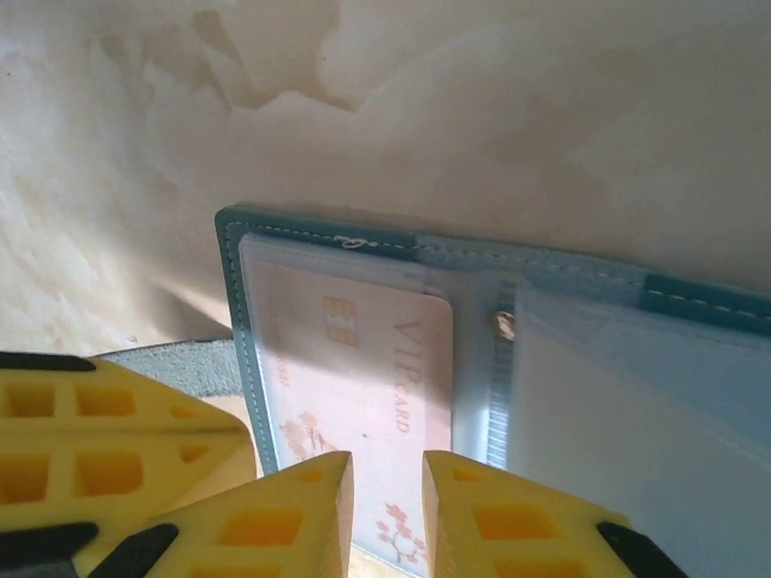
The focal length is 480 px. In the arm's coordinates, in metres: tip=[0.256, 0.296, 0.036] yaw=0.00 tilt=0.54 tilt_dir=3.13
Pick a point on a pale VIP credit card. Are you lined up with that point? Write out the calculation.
Pale VIP credit card: pixel (354, 354)
Where the gripper would land: (434, 414)
Offset right in the picture: about -0.021 m
Offset up in the picture: about 0.009 m
Picture right, in the arm's axes = (cos(yaw), sin(yaw)) = (cos(0.00), sin(0.00)) = (1.000, 0.000)
Picture up, in the arm's axes = (-sin(yaw), cos(yaw)) = (0.000, 1.000)
Move = offset right * picture right + offset up * picture up = -0.021 * (1.000, 0.000) + 0.009 * (0.000, 1.000) = (-0.021, 0.009) m
Target = tip + move = (0.256, 0.296) + (-0.021, 0.009) = (0.235, 0.305) m
Length of the move = sqrt((-0.021)^2 + 0.009^2) = 0.023 m
Lined up (within 0.02 m)? 0.023 >= 0.02, so no
